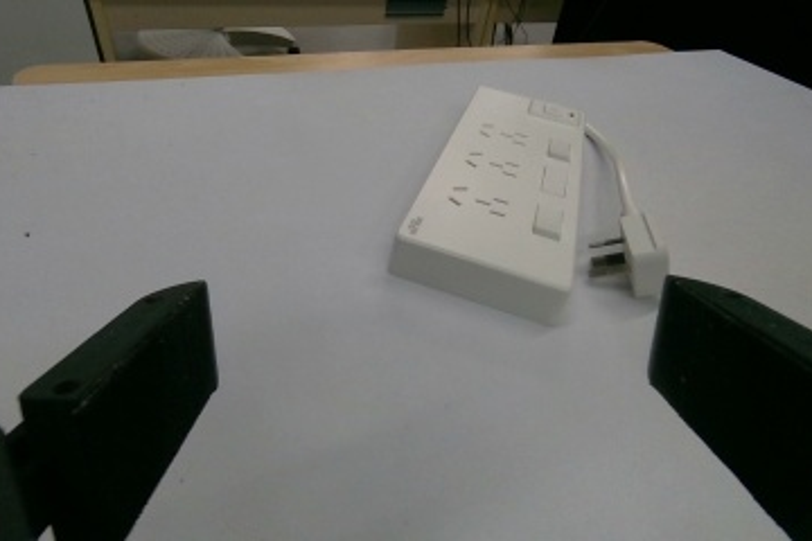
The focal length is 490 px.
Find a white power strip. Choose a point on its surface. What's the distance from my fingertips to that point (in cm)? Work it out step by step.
Where the fingertips would meet: pixel (423, 303), depth ≈ 11.4 cm
White power strip: pixel (486, 242), depth ≈ 23.8 cm
Forward = object depth − fingertip depth = 23.8 − 11.4 = 12.4 cm
Right of the fingertips ≈ 4.1 cm
Down from the fingertips ≈ -2.1 cm
Straight-line distance = √(forward² + right² + down²) = √(12.4² + 4.1² + (-2.1)²) = 13.2 cm
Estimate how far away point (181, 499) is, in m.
0.159
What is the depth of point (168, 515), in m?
0.155
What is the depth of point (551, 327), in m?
0.235
